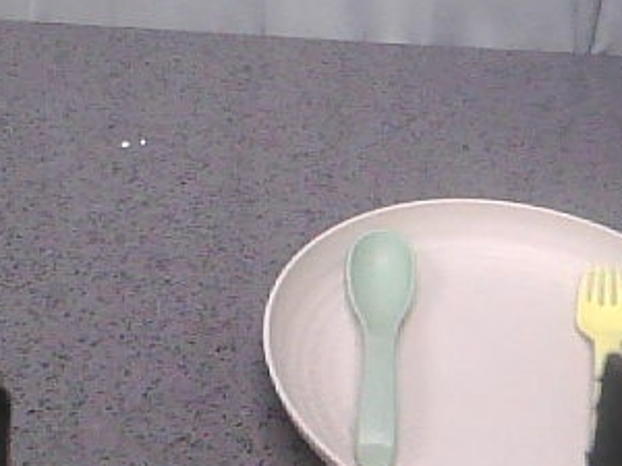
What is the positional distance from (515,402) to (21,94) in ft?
1.334

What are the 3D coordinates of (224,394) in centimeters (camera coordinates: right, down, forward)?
(-3.9, 7.4, 47.2)

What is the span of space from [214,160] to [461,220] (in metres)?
0.170

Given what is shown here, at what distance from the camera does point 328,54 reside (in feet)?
2.546

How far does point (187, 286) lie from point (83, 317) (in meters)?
0.056

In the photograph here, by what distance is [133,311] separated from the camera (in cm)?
51.4

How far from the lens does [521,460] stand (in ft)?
1.462

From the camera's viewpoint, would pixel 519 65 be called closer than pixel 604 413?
No

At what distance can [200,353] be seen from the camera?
1.615ft

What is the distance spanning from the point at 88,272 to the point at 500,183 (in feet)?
0.849

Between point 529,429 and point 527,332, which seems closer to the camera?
point 529,429

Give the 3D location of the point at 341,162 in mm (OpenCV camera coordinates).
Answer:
(19, -45, 644)

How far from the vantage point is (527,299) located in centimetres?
52.6

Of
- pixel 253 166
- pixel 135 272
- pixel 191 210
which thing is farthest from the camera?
pixel 253 166

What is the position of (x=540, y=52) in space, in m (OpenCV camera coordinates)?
(0.182, -0.143, 0.796)

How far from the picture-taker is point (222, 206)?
1.954ft

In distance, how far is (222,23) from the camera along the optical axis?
0.795m

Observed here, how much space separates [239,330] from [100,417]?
0.084m

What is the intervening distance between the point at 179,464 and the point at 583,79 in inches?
18.47

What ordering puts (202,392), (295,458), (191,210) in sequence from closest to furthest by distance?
1. (295,458)
2. (202,392)
3. (191,210)

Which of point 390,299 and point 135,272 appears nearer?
point 390,299

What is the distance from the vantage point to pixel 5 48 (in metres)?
0.753

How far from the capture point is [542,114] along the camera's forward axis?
2.333ft
